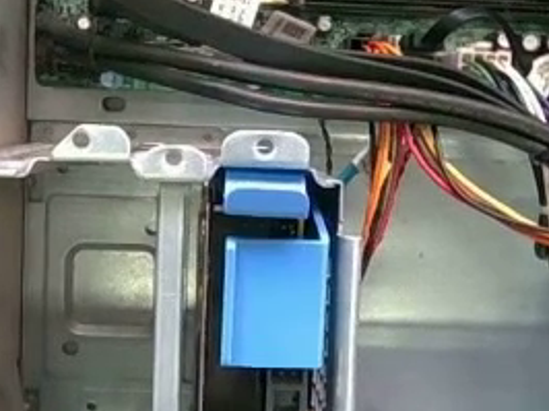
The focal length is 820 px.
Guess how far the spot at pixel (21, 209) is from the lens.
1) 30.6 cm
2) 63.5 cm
1
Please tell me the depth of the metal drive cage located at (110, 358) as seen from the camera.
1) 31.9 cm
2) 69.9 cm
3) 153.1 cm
1
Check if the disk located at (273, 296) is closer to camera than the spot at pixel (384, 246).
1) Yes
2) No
1
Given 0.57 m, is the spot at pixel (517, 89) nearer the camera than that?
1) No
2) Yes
2
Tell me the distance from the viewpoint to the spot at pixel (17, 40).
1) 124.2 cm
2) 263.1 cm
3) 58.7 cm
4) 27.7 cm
4
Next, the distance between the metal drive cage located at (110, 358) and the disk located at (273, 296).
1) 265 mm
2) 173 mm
2
